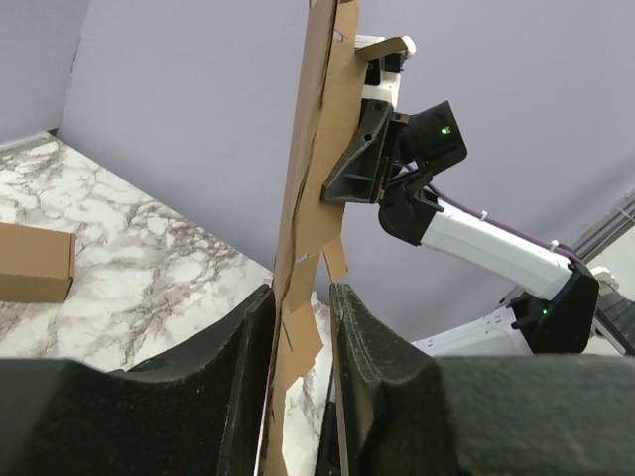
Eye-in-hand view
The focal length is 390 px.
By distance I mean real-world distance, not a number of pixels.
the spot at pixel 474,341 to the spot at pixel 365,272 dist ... 15.1in
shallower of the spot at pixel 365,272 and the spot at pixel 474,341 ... the spot at pixel 474,341
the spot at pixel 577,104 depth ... 25.9in
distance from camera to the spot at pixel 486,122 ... 27.3in
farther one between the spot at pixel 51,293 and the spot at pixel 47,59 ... the spot at pixel 47,59
